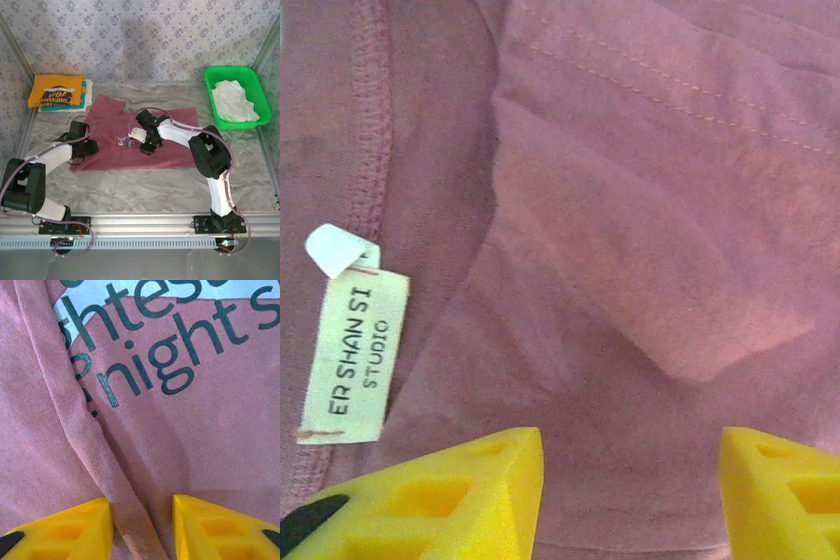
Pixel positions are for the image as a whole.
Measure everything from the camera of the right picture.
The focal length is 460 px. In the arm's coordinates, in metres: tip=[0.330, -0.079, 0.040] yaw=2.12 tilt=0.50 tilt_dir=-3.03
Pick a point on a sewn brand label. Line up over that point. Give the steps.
Sewn brand label: pixel (354, 356)
Spot straight below the gripper: (607, 417)
Offset right in the image ~ -0.060 m
Offset up in the image ~ 0.018 m
Image right, in the arm's axes = (cos(yaw), sin(yaw)) = (cos(2.12), sin(2.12)) = (-0.522, 0.853)
Image up, in the arm's axes = (-sin(yaw), cos(yaw)) = (-0.853, -0.522)
Move = offset right * image right + offset up * image up = -0.060 * (-0.522, 0.853) + 0.018 * (-0.853, -0.522) = (0.016, -0.061) m
Target = tip + move = (0.330, -0.079) + (0.016, -0.061) = (0.346, -0.140) m
Length of the move = sqrt(0.016**2 + (-0.061)**2) = 0.063 m
Lined up already (within 0.02 m)? 0.063 >= 0.02, so no
